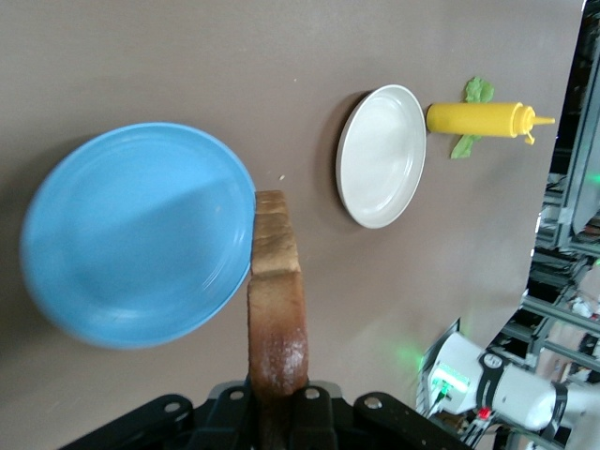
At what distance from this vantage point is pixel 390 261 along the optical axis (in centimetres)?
64.9

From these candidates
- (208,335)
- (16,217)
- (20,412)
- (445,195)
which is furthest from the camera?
(445,195)

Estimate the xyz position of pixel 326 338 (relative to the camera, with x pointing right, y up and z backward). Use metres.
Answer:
(0.037, -0.172, -0.570)

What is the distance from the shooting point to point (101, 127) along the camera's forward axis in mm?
286

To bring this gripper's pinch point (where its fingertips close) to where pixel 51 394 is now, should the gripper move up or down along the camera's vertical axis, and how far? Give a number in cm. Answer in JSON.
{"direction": "down", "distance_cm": 7.9}

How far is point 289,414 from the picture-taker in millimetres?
113

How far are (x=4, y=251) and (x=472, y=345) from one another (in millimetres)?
964

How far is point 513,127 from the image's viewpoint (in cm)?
52.7

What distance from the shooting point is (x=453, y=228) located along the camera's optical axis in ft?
2.636

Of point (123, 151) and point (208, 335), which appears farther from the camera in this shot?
point (208, 335)

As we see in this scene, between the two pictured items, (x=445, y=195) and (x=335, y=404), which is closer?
(x=335, y=404)

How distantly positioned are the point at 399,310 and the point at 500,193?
18.98 inches

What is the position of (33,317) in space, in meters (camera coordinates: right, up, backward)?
(-0.214, -0.070, -0.286)

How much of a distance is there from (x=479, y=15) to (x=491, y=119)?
248 mm

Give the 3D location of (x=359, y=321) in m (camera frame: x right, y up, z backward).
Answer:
(0.097, -0.158, -0.625)

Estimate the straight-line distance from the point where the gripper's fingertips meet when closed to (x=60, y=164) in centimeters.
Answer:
21.7

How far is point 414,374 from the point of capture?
861 mm

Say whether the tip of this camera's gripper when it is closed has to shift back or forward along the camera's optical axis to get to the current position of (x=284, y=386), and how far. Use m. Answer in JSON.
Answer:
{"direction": "back", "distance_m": 0.052}

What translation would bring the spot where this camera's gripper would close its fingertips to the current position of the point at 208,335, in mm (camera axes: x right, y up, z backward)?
(-97, -58, -246)

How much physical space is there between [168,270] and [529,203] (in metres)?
1.215

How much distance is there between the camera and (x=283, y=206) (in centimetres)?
19.0

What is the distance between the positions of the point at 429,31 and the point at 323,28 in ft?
0.773

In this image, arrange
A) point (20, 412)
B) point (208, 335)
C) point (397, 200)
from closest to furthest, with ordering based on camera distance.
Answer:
point (20, 412) → point (208, 335) → point (397, 200)

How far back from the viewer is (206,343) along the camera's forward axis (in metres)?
0.411

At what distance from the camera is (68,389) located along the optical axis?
0.318 metres

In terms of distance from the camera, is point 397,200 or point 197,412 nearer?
point 197,412

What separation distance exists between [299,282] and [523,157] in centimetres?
112.4
